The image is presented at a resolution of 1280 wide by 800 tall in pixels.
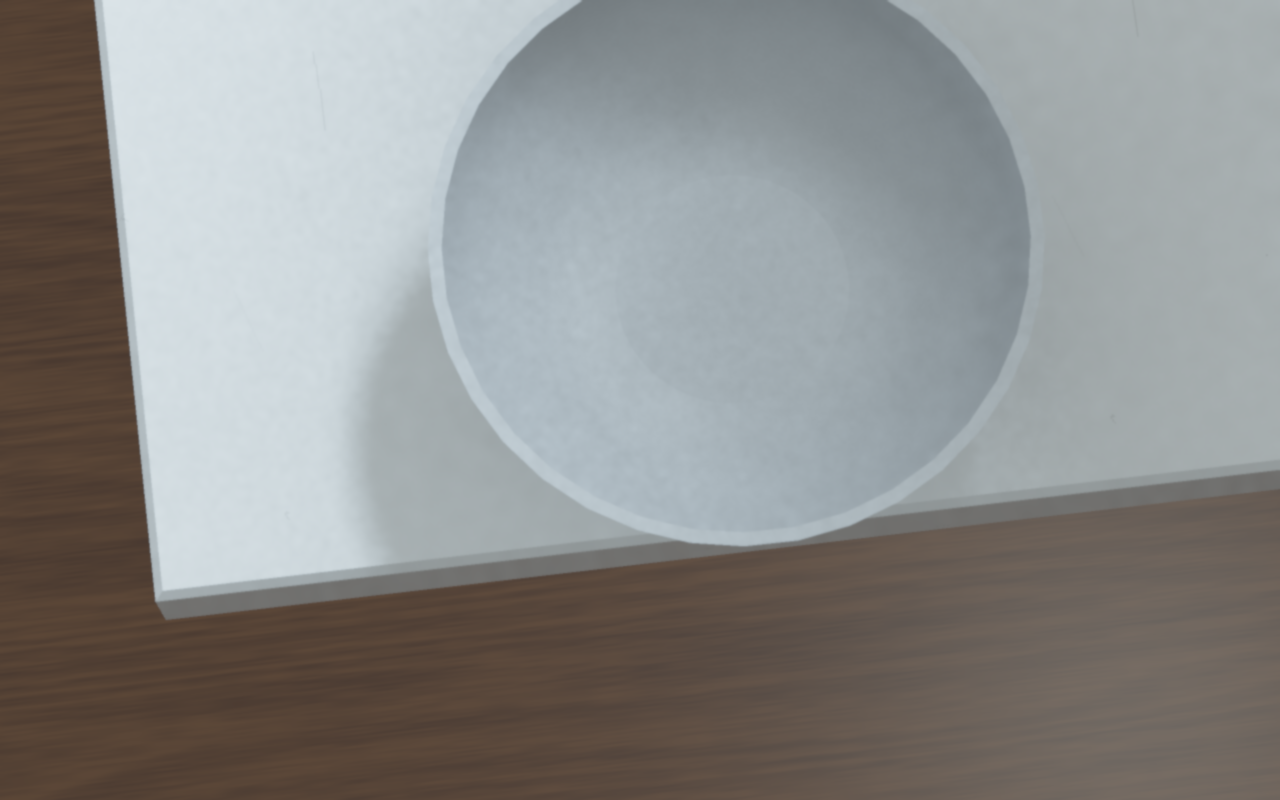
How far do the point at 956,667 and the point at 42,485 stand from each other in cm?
32.9

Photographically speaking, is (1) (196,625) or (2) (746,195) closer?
(2) (746,195)

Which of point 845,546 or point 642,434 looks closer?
point 642,434

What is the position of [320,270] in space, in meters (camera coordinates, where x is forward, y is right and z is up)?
(1.159, -0.073, 0.030)

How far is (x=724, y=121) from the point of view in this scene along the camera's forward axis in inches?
45.63

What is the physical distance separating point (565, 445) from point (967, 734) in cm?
67.4

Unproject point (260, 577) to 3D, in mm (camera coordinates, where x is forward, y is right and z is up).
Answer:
(1145, -86, -40)

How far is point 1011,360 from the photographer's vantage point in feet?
3.623

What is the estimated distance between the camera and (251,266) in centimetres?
116.0

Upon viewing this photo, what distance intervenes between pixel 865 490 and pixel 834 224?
0.242 feet

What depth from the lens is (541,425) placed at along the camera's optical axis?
1124 millimetres

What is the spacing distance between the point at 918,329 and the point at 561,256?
83 mm

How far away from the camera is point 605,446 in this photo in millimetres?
1134

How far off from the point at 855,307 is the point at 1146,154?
7.7cm

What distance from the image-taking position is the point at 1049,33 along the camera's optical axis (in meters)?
1.171

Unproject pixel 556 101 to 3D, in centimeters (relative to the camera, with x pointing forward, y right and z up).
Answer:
(114.1, -1.9, 6.7)

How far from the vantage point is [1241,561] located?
179.0 cm

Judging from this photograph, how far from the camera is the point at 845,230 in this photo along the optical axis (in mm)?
1157

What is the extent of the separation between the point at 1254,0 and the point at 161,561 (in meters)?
0.283

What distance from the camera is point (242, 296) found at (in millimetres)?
1158
